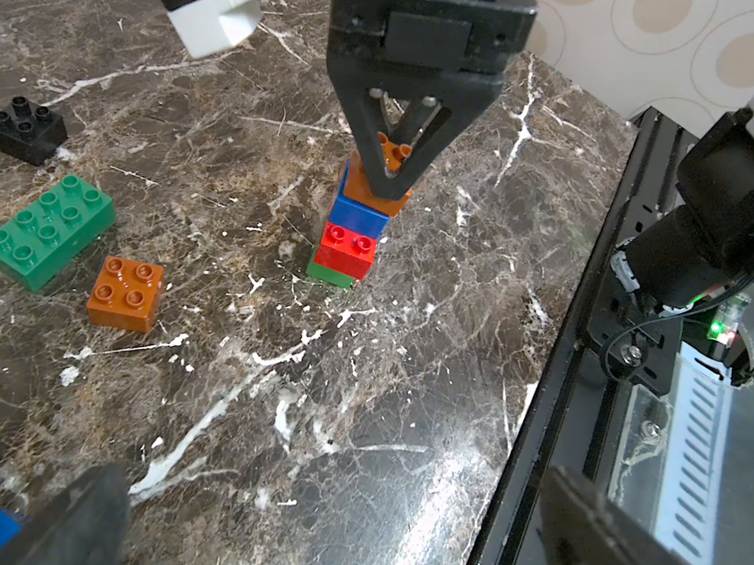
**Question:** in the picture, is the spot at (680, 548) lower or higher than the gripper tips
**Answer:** lower

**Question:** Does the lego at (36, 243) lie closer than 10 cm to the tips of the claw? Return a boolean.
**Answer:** false

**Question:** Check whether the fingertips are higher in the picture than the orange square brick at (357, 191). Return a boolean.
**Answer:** false

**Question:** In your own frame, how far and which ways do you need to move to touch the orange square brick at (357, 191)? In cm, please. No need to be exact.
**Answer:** right 2 / up 0 / forward 16

